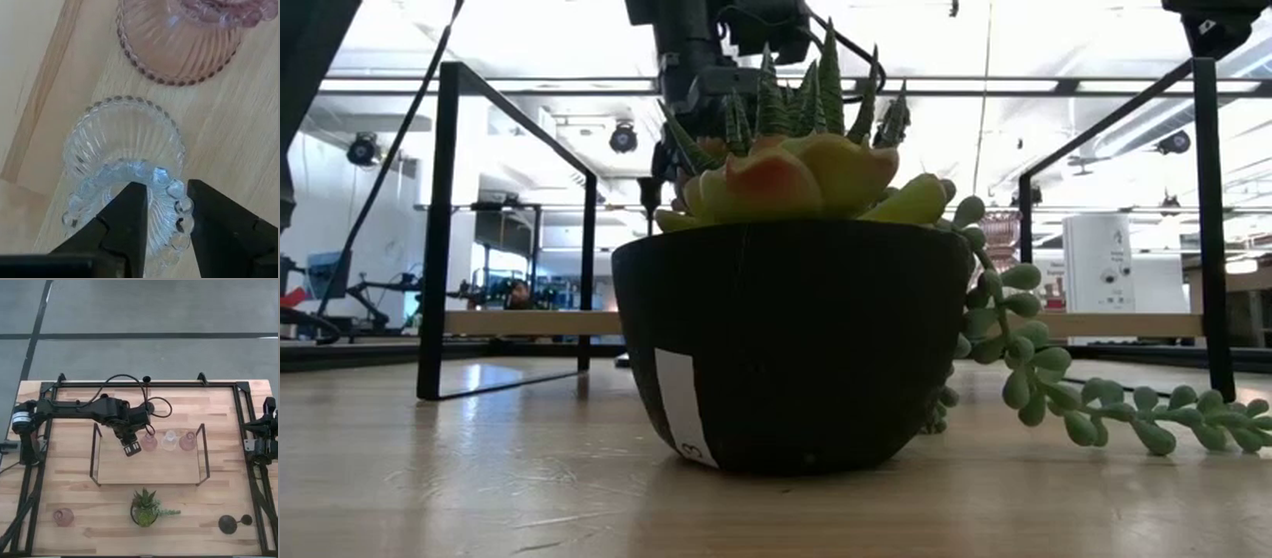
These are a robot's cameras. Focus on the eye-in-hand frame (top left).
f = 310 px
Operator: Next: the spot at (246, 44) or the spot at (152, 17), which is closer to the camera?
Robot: That's the spot at (152, 17).
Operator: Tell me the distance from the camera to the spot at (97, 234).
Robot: Maybe 2.6 inches.
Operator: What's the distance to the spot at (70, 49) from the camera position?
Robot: It's 8.2 inches away.
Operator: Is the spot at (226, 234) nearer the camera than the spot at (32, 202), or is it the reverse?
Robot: Should be the spot at (226, 234).
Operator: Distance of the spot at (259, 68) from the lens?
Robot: 6.9 inches.
